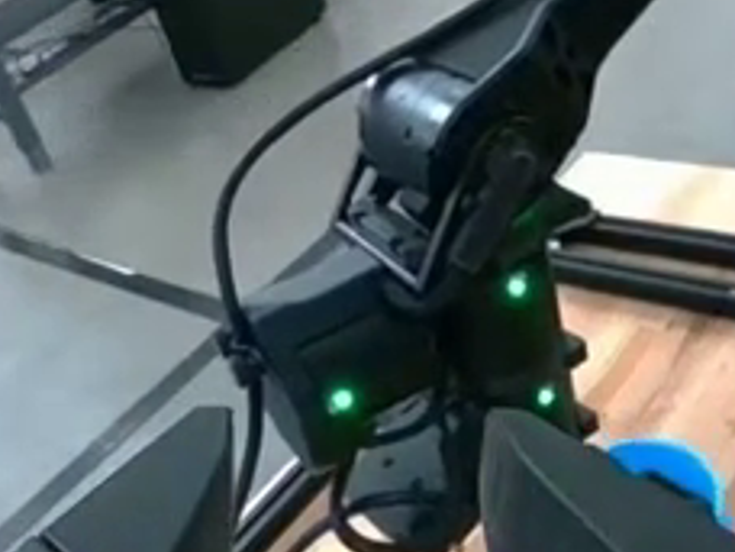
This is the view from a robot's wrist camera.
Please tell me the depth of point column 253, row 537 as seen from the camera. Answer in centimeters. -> It's roughly 71.2 centimeters from the lens.
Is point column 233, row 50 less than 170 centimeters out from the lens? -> No
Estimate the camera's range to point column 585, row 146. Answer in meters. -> About 2.598 meters.
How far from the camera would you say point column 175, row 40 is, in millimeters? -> Roughly 3476 millimeters from the viewpoint.
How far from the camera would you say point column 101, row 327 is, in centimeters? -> It's roughly 252.6 centimeters from the lens.
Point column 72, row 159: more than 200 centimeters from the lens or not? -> Yes
